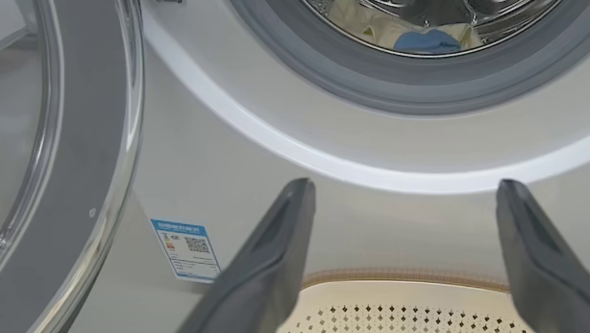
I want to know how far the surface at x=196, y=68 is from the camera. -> 43.3 centimeters.
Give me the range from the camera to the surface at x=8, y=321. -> 24.7 centimeters.
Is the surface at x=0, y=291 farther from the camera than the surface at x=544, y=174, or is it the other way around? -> The surface at x=544, y=174.
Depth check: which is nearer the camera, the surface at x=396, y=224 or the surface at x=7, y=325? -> The surface at x=7, y=325.
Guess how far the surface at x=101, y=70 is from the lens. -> 27.0 centimeters.
